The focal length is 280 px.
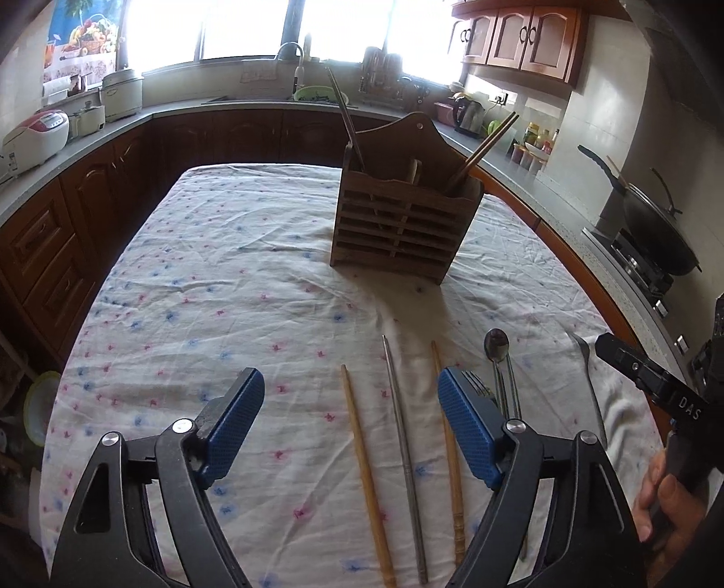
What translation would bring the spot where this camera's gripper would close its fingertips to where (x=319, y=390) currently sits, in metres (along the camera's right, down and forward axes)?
(-0.023, 0.041, 0.085)

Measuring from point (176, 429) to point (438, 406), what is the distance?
211 mm

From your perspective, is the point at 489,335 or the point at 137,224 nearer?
the point at 489,335

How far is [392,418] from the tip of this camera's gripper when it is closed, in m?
0.106

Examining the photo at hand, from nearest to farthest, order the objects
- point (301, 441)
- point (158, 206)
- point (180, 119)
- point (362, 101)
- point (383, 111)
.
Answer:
1. point (301, 441)
2. point (158, 206)
3. point (180, 119)
4. point (383, 111)
5. point (362, 101)

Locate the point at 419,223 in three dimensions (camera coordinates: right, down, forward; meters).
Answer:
(0.077, -0.079, 0.288)

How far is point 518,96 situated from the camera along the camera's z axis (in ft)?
3.637

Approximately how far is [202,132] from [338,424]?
4.882 ft

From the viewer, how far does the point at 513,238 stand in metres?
0.499

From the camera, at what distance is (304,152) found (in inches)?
50.52

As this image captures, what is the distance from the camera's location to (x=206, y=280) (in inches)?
10.97

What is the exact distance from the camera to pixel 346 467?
6.86 inches

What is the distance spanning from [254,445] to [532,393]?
274 mm

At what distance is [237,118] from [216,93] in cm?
64.2

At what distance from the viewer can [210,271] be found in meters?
0.289

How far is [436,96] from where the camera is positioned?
1.456 metres

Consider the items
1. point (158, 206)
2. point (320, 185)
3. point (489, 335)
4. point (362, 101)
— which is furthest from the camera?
point (362, 101)

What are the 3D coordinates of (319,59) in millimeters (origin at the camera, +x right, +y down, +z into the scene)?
(-188, -1527, 1308)

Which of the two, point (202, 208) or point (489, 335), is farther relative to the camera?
point (202, 208)

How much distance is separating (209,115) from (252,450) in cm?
146.9

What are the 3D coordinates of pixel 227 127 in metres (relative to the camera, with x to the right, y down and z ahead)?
(-0.604, -0.845, 1.116)

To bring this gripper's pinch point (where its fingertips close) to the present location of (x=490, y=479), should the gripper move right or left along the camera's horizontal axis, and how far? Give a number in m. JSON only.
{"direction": "right", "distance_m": 0.040}

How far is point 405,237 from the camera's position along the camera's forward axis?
0.984ft

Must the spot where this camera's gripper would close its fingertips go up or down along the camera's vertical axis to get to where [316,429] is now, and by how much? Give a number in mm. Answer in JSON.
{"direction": "down", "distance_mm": 65}

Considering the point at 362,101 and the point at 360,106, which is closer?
the point at 360,106

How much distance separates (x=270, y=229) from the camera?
0.362m

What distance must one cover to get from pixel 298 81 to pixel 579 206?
5.317 ft
